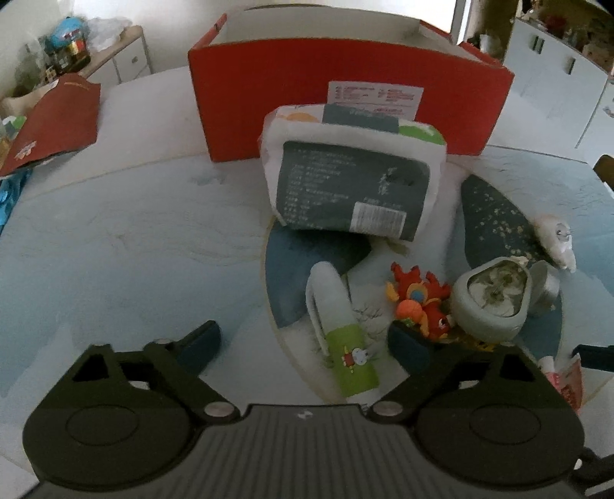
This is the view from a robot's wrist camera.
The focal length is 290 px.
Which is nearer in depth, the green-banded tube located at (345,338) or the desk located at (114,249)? The green-banded tube is nearer the lens.
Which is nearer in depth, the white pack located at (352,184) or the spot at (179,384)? The spot at (179,384) is nearer the lens.
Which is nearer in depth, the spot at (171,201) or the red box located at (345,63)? The red box located at (345,63) is nearer the lens.
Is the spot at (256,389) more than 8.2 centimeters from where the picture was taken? yes
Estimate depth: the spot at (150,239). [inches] The spot at (150,239) sits about 7.7 inches away.
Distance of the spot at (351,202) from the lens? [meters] Looks like 0.170 meters.
